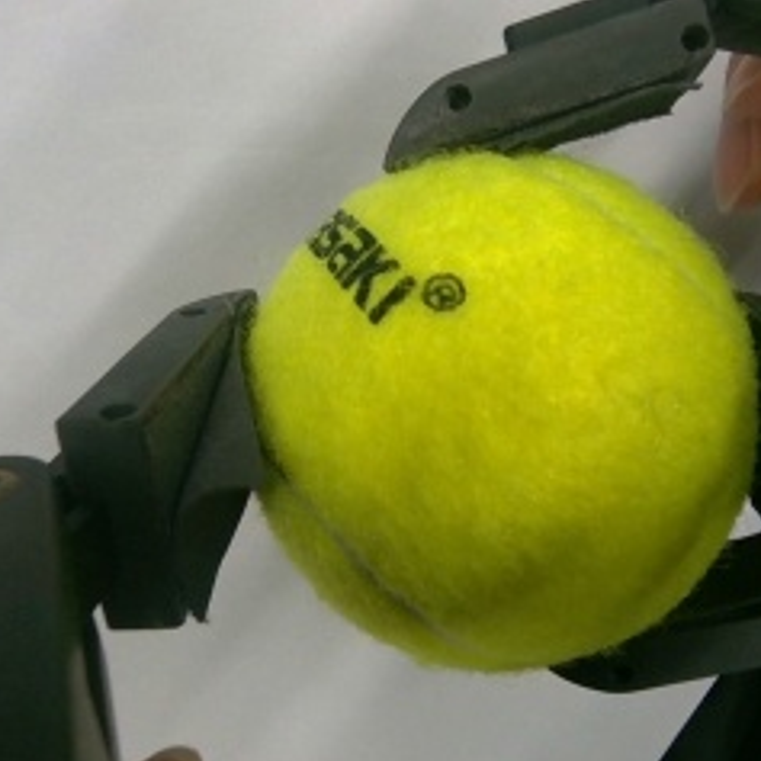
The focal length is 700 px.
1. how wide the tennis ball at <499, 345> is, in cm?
4.8 centimetres
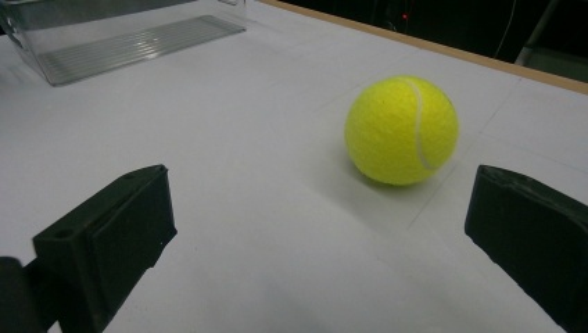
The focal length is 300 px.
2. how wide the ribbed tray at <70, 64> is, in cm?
2.7 centimetres
